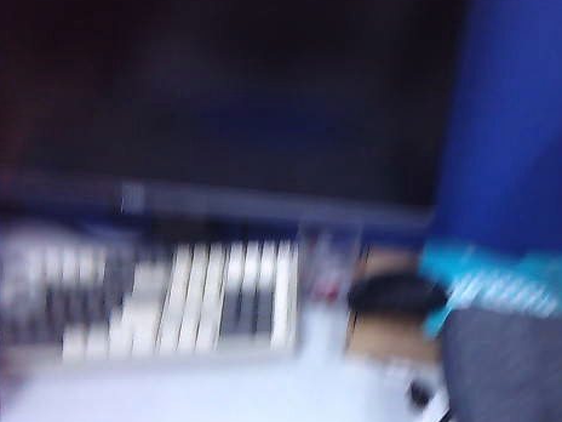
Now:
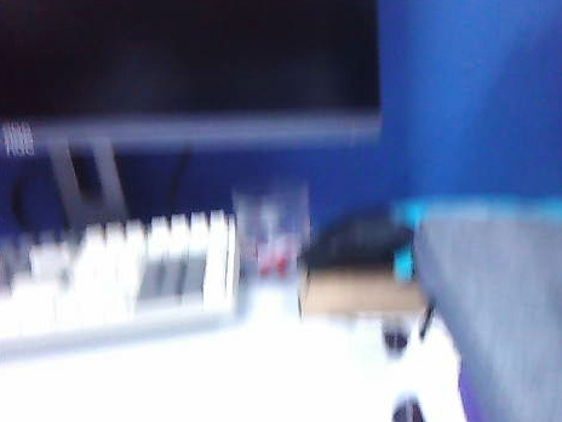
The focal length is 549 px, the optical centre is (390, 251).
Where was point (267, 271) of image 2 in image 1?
[320, 295]
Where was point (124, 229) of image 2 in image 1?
[208, 251]
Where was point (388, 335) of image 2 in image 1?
[414, 390]
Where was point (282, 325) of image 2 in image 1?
[329, 358]
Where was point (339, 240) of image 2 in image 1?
[383, 299]
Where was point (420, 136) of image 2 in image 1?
[464, 194]
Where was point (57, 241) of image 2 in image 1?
[153, 261]
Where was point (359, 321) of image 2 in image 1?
[391, 367]
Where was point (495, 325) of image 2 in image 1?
out of view
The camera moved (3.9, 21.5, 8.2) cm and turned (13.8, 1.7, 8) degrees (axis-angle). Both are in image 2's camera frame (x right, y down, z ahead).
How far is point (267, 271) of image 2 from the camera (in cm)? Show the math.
In image 1: (320, 295)
Lens distortion: small
Corrected for the turn = (320, 295) rotated by (-13.8, -1.7, -8) degrees = (316, 445)
Disparity in y = 445 − 271 = 174 px
Pixels from centre = 445 − 251 = 194 px
Depth = (focal length × move down − pixels from centre × move ahead) / disparity = (549 × 21.5 − 194 × 8.2) / 174 = (11803.5 − 1590.8) / 174 = 10212.7 / 174 = 58.7 cm
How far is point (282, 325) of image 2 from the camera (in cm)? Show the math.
In image 1: (329, 358)
Lens distortion: small
Corrected for the turn = (329, 358) rotated by (-13.8, -1.7, -8) degrees = (333, 515)
Disparity in y = 515 − 325 = 190 px
Pixels from centre = 515 − 251 = 264 px
Depth = (focal length × move down − pixels from centre × move ahead) / disparity = (549 × 21.5 − 264 × 8.2) / 190 = (11803.5 − 2164.8) / 190 = 9638.7 / 190 = 50.7 cm
